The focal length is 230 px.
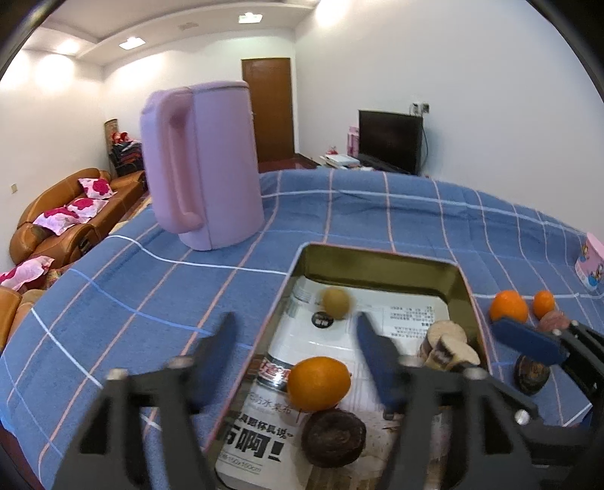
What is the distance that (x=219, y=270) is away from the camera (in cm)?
25.4

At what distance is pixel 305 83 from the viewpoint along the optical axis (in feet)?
9.653

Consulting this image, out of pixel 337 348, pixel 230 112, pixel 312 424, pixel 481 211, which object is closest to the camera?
pixel 312 424

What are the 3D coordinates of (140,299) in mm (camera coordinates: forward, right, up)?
(211, -171, -46)

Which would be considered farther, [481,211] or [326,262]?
[481,211]

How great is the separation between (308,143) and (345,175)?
11.799 feet

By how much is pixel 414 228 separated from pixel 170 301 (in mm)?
327

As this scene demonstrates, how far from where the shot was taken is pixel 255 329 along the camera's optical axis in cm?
18.3

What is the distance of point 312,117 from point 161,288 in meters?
3.622

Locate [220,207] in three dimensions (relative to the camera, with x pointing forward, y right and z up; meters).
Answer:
(0.269, -0.092, 0.063)

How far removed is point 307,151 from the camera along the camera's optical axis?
3.634 metres

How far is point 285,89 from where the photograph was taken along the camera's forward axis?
3.338 metres

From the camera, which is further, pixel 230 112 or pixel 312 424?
pixel 230 112

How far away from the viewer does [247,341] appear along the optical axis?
0.173m

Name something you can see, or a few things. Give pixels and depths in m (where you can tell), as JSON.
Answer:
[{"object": "small yellow-brown fruit", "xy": [336, 303], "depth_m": 0.186}, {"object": "pink-rimmed tin tray", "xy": [378, 253], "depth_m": 0.193}, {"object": "dark brown round fruit", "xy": [334, 437], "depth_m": 0.093}, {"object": "pink cup", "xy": [591, 260]}, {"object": "lilac kettle", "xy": [204, 166], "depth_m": 0.233}]

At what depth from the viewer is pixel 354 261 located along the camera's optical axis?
0.206 metres

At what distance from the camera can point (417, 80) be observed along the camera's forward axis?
3.684ft

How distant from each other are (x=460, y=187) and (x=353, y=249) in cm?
28.1
